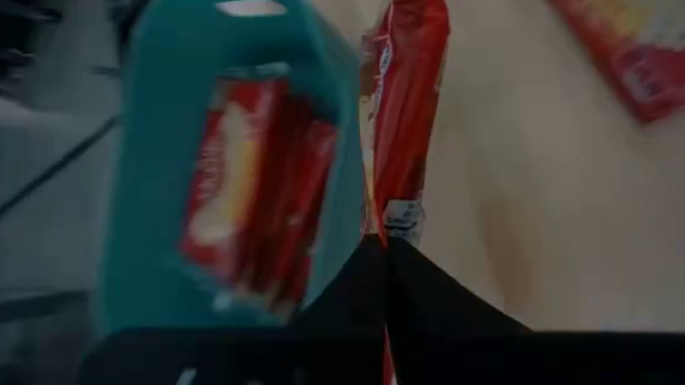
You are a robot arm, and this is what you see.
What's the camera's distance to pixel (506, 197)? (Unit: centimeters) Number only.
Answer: 24.7
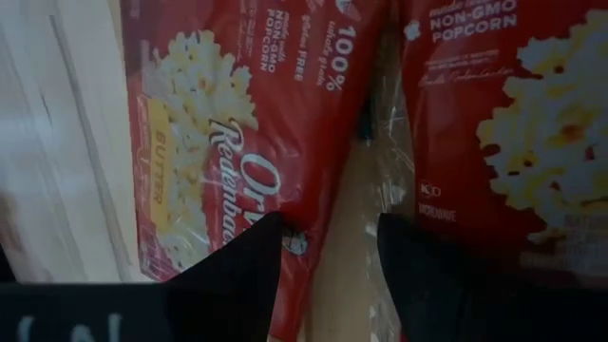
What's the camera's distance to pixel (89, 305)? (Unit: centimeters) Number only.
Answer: 3.3
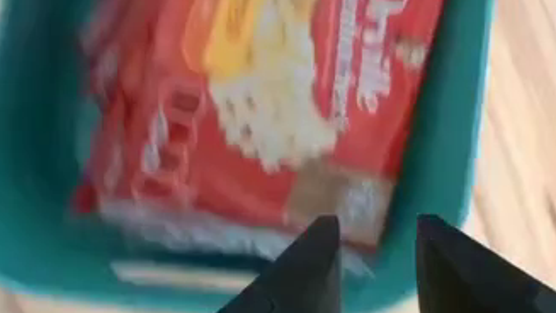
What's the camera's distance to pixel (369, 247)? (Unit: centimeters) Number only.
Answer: 21.5
